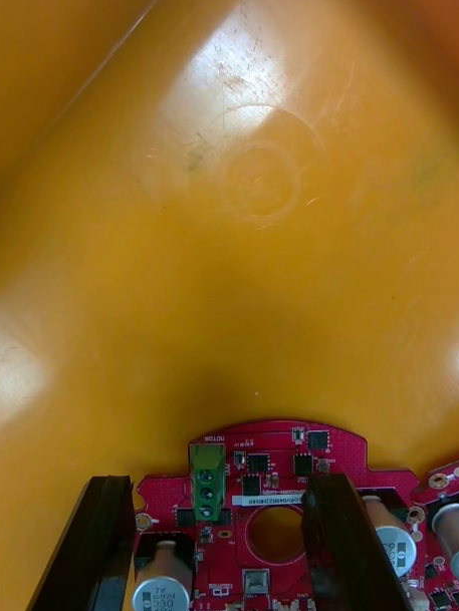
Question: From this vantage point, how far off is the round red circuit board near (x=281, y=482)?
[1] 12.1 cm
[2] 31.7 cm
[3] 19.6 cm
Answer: [1]

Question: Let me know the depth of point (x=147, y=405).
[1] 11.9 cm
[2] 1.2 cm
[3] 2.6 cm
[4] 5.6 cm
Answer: [1]

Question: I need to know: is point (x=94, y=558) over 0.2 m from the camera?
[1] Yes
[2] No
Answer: [2]

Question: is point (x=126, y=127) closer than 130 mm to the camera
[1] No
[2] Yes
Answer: [2]

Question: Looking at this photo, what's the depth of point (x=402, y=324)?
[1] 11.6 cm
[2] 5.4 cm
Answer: [1]

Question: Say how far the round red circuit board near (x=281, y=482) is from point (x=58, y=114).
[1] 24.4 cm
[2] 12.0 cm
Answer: [2]

